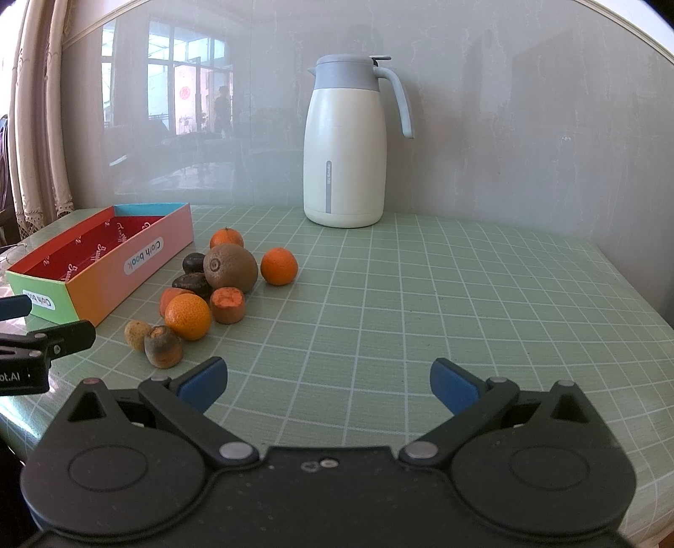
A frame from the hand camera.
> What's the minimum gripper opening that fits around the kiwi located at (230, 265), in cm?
5.2cm
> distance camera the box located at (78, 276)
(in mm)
218mm
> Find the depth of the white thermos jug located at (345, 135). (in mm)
403mm
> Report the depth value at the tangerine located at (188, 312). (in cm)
22.7cm
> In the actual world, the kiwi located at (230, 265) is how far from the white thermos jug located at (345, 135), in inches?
10.1in
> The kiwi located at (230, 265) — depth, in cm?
27.1cm
